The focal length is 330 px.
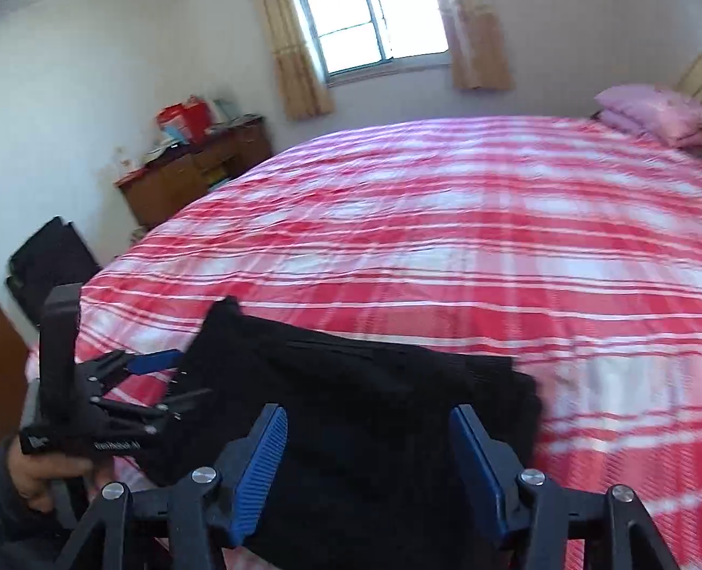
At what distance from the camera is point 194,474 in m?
0.069

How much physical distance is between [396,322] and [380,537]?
0.578 ft

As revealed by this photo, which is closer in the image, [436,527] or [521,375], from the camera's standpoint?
[436,527]

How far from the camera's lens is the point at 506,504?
0.192 ft

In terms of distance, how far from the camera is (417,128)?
44.99 inches

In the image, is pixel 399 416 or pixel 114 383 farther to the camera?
pixel 114 383

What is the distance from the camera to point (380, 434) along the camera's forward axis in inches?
6.85

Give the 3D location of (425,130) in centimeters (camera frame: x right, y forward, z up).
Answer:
(26.0, 108.4, 56.6)

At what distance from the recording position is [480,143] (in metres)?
0.788

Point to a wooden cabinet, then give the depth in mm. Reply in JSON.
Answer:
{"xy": [195, 167], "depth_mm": 1964}

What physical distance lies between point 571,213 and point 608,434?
347 mm

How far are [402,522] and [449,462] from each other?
40mm

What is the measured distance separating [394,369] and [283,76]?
261.6 centimetres

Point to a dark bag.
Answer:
(51, 264)

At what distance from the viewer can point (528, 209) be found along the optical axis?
40.2 centimetres

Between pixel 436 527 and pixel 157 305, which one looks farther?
pixel 157 305

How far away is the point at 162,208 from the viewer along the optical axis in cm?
190.0

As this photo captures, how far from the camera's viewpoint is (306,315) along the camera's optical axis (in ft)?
1.068

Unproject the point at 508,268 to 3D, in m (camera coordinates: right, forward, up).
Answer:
(0.158, 0.307, 0.020)
